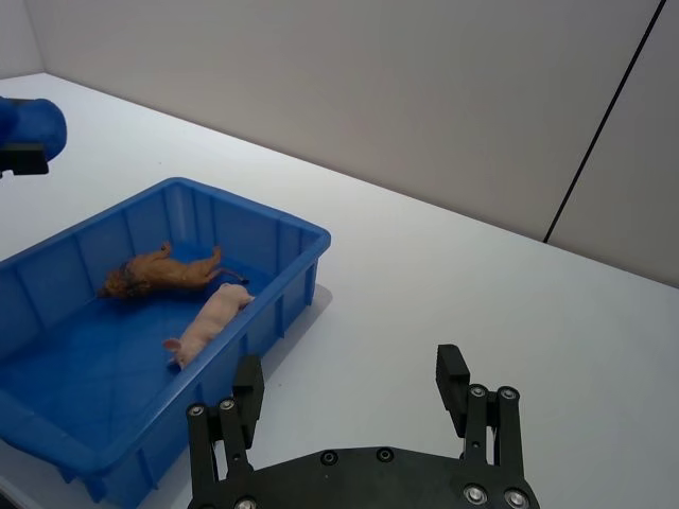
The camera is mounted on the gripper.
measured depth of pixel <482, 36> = 46cm
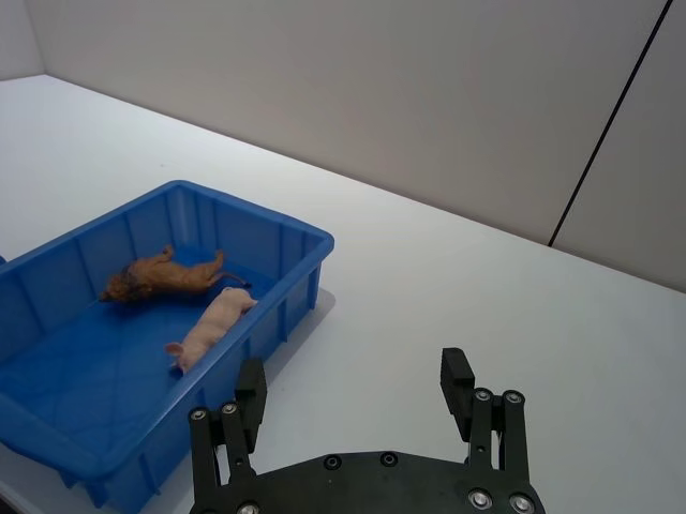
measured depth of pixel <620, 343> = 40cm
